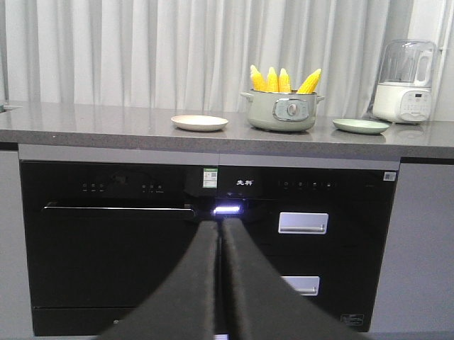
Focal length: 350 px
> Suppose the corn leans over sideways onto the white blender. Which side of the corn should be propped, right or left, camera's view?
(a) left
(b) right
(b)
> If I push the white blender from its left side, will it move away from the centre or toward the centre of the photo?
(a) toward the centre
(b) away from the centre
(b)
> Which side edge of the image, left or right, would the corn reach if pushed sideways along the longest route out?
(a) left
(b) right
(a)
